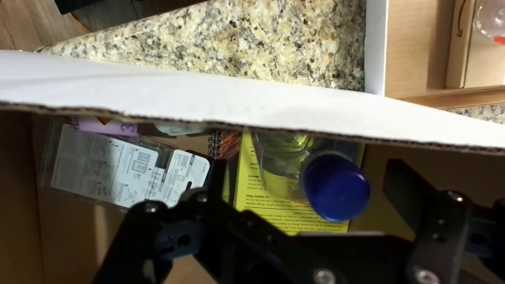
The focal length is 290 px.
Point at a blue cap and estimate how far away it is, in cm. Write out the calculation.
Position in the image: (335, 185)
Edges: (316, 157), (354, 217)
Size in pixels = √((354 − 316)² + (217 − 157)²) = 71 px
Real size ≈ 3.4 cm
Depth = focal length × real size ÷ size in pixels = 290 × 3.4 ÷ 71 = 13.9 cm
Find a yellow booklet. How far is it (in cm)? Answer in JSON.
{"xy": [292, 215], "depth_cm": 34.5}
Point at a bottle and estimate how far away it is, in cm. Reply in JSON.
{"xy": [311, 174], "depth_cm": 14.6}
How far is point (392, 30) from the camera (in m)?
0.335
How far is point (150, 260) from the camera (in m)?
0.083
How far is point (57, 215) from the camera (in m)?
0.364
